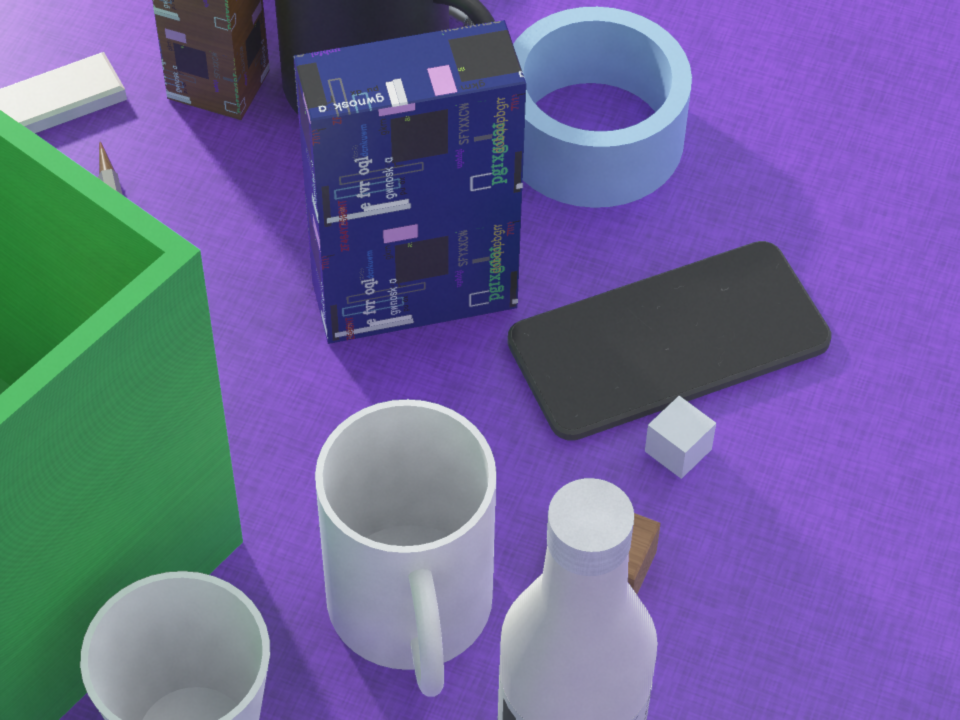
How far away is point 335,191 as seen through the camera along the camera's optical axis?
40.46 inches

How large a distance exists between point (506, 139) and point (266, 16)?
0.890 feet

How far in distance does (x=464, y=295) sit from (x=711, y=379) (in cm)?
12.7

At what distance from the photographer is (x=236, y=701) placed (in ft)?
3.290

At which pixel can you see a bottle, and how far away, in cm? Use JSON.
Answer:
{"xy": [580, 619], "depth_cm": 82.7}

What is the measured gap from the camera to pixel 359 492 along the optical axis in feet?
3.344

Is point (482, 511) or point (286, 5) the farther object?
point (286, 5)

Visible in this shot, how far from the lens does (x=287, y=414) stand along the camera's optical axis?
3.601 feet

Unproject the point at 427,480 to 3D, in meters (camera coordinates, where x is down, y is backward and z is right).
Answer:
(0.054, -1.024, -0.024)

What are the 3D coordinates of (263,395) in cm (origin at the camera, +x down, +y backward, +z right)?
(1.7, -110.4, -10.5)

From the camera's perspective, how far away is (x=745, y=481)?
1078 mm

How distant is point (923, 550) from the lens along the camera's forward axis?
1057 mm

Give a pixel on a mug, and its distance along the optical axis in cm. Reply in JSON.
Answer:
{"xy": [407, 501], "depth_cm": 104.1}

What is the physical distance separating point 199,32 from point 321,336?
17.1 cm

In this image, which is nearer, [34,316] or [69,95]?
[34,316]

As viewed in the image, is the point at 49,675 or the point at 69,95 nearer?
the point at 49,675

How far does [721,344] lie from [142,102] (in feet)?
1.112

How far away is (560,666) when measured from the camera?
33.24 inches

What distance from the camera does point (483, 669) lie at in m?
1.020
